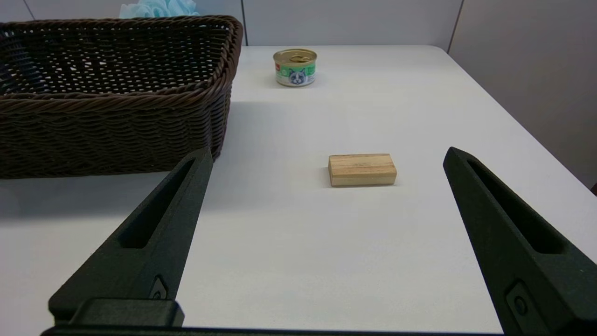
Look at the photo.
Does the camera see the wooden block near (363, 169) at a greater distance than pixel (153, 121)? Write 1 for yes and 0 for no.
Answer:
1
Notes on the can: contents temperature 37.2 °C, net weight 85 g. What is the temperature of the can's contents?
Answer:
37.2 °C
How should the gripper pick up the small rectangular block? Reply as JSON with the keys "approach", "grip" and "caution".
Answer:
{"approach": "move in with the open jaws on either side of the block", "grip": "close firmly on two opposite faces", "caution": "keep the jaws clear of the tabletop"}
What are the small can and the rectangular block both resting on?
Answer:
They are both resting on the white tabletop.
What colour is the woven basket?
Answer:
Dark brown
